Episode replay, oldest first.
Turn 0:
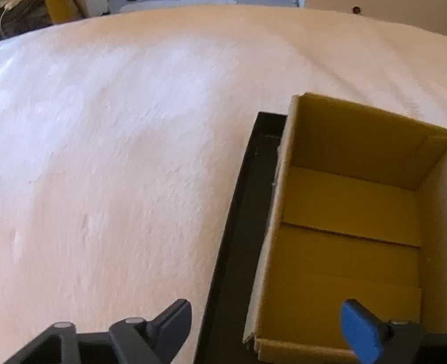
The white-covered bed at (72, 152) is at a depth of 37.5 cm.
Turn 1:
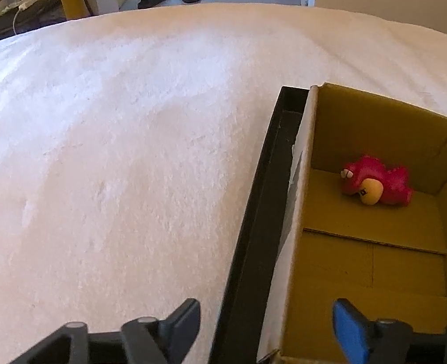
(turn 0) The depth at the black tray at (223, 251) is 26.0 cm.
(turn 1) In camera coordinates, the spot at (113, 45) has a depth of 53.0 cm.
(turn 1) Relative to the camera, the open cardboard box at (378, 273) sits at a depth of 22.1 cm.
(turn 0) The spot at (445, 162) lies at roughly 23.2 cm from the camera.
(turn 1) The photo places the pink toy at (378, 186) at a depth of 23.8 cm.
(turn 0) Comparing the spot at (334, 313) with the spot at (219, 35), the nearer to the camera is the spot at (334, 313).
